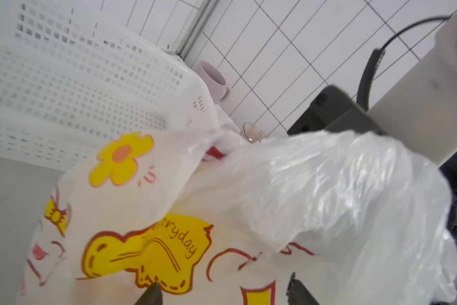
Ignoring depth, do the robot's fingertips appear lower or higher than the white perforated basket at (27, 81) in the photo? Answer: In the photo, the robot's fingertips appear lower than the white perforated basket at (27, 81).
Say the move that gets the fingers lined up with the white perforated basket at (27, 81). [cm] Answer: Needs 27.8 cm to the left and 4.9 cm up to point at the white perforated basket.
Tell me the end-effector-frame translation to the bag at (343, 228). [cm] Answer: Go 5.6 cm to the right, 2.1 cm up and 1.3 cm forward.
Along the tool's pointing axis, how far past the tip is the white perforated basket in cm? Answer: Roughly 27.3 cm.
